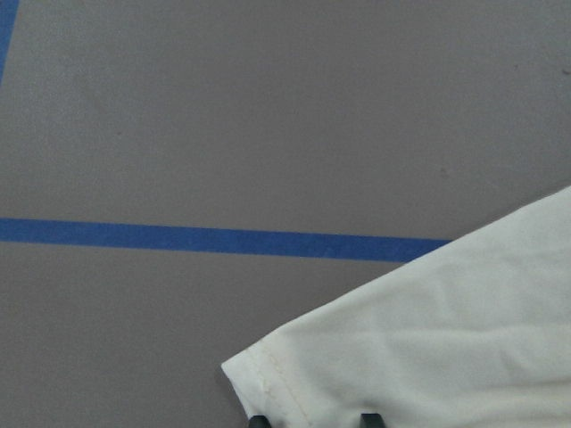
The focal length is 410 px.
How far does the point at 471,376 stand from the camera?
149mm

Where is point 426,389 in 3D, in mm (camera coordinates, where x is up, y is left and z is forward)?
(-62, -50, 149)

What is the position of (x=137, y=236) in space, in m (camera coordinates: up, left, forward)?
(-0.008, 0.062, 0.173)

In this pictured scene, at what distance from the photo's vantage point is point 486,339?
0.499 ft

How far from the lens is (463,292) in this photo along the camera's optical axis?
0.515 feet

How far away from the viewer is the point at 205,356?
0.528 ft

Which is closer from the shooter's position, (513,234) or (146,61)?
(513,234)

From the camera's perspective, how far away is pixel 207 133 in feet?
0.59

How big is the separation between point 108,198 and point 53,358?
0.07 m

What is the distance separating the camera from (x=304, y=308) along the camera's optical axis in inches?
6.41

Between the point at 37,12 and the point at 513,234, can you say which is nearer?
the point at 513,234

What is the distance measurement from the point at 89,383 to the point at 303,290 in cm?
9.1

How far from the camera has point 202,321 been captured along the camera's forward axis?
164 mm

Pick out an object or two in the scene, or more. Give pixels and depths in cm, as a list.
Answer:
- cuff [268,379]: 15.4 cm

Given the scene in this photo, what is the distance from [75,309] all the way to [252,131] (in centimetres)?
10.3

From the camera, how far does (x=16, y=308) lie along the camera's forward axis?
169 mm

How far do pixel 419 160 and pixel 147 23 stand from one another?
0.14m
